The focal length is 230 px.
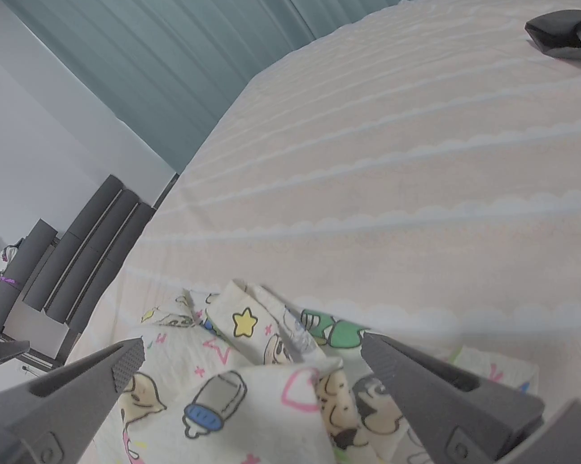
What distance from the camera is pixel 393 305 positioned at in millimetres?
143

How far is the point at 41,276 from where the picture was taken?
96.7 centimetres

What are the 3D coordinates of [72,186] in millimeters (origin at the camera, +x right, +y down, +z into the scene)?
(-1696, -362, 1289)

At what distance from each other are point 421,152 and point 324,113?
0.205 meters

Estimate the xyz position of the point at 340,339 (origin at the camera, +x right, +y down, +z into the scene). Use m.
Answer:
(0.033, 0.066, 0.138)

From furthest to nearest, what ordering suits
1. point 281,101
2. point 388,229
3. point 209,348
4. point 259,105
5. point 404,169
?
point 259,105 > point 281,101 > point 404,169 > point 388,229 > point 209,348

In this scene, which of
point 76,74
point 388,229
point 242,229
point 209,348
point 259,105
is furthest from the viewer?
point 76,74

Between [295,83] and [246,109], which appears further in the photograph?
[246,109]

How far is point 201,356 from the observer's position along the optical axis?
0.421 ft

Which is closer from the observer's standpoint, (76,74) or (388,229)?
(388,229)

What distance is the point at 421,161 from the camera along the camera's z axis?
198 mm

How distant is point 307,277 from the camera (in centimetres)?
18.9

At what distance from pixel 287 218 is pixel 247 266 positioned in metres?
0.066

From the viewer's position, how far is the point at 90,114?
1312 mm

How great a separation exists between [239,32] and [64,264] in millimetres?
1899

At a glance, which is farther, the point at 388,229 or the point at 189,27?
the point at 189,27

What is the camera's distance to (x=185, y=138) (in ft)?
5.749

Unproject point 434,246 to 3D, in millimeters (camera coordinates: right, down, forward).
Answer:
(100, 10, 151)

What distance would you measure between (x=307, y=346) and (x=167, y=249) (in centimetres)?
31.4

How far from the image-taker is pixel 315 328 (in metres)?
0.152

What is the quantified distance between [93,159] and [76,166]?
0.543 ft

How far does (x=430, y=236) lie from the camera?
0.513ft

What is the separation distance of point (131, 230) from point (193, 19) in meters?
1.614
